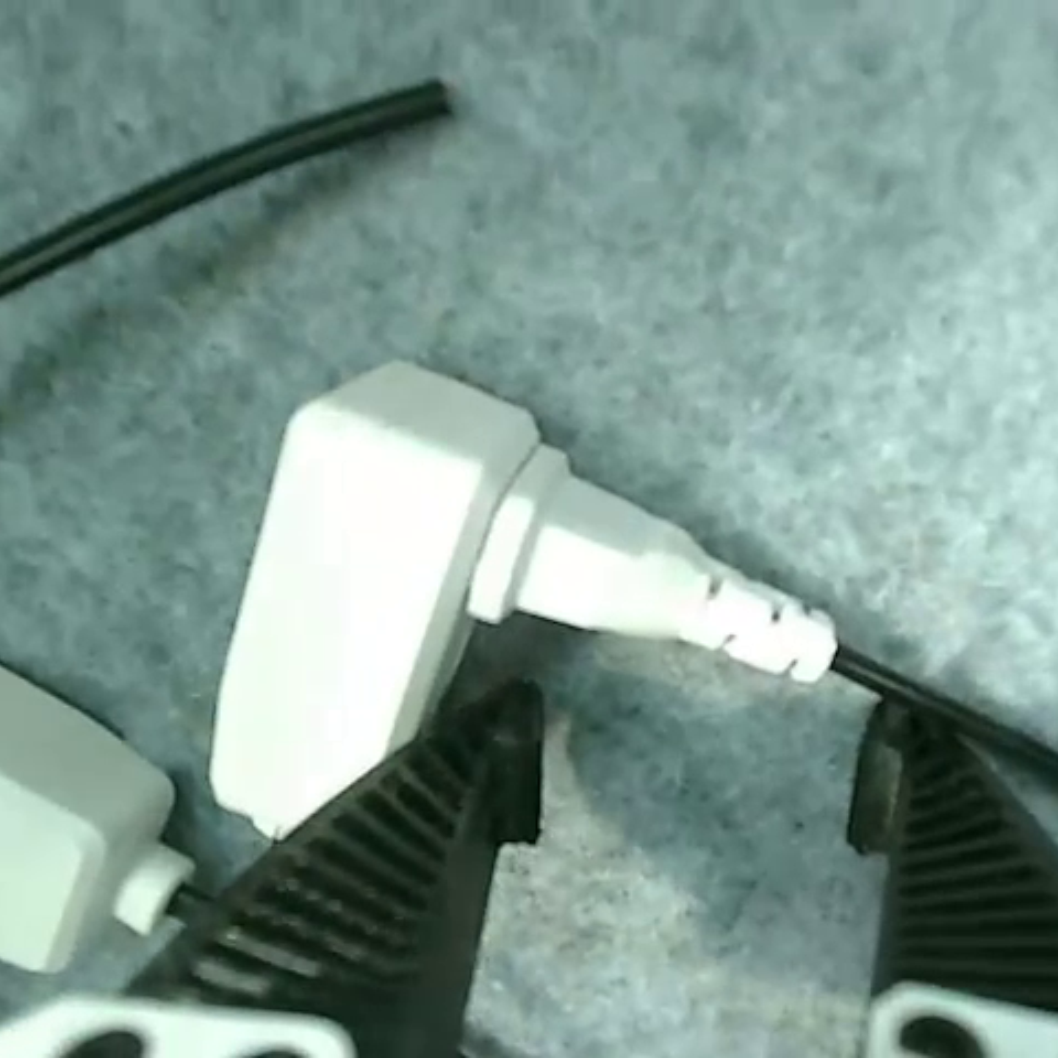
Considering the gripper fingers open to 0.049 m, is the white rectangular outlet socket block located at (x=395, y=472) too wide to fit between them? Answer yes or no.
no

Which direction, right or left, would a robot push the white rectangular outlet socket block located at (x=395, y=472) to get it to the white plug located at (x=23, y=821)?
left

Assuming the white rectangular outlet socket block located at (x=395, y=472) stays put, should the white plug be carried down or up in the picture to reach it?
up

